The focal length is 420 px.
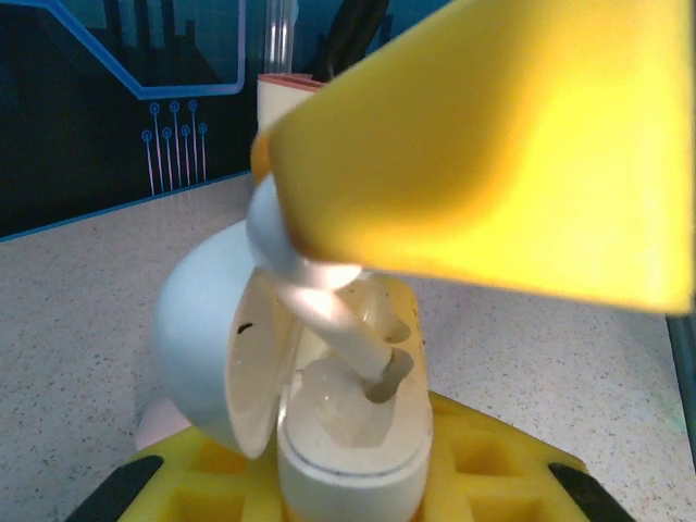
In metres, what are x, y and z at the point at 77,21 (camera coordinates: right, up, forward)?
(-0.333, 0.294, 0.516)

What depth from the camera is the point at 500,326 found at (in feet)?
1.534

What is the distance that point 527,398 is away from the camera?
373mm

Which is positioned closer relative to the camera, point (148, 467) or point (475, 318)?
point (148, 467)

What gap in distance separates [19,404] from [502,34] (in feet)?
1.270

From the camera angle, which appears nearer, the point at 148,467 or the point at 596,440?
the point at 148,467

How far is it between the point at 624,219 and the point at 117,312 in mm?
449

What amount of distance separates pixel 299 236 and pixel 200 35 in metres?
0.755

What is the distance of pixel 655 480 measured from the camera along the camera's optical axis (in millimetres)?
314

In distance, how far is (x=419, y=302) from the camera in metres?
0.489

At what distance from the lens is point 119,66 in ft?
1.890

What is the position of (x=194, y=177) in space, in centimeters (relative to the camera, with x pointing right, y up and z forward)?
(-27.5, 14.8, 75.6)

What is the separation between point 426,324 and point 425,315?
0.053 ft

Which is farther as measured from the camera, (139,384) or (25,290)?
(25,290)

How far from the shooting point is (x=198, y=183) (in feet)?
2.515

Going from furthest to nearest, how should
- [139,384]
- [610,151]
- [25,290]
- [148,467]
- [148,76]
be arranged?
[148,76]
[25,290]
[139,384]
[148,467]
[610,151]

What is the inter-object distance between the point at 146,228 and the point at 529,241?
0.602 meters

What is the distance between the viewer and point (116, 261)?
0.485m

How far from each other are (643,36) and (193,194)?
0.719 m

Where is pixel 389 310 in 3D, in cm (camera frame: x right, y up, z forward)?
(0.8, -0.9, 7.8)

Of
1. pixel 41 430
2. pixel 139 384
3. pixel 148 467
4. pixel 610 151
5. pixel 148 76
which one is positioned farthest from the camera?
pixel 148 76

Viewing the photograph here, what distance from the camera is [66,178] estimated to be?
568 millimetres

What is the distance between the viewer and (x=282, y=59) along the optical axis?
80.0 centimetres
